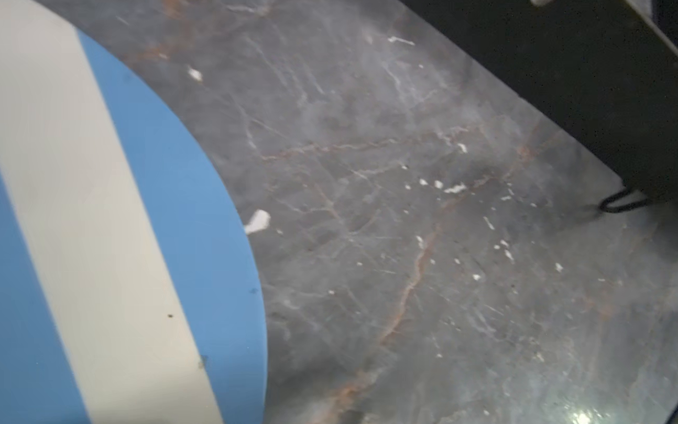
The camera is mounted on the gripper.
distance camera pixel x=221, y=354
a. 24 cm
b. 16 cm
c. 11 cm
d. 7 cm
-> c
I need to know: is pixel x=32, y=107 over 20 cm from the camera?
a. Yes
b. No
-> b
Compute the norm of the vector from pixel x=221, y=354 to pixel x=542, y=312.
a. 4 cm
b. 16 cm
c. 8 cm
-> b
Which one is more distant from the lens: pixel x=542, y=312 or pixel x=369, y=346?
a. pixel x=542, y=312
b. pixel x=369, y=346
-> a
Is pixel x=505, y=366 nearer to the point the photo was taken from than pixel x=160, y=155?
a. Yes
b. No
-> b
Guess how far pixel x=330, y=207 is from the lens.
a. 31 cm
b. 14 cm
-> b
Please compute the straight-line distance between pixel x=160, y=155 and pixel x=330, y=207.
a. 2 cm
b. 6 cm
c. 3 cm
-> b
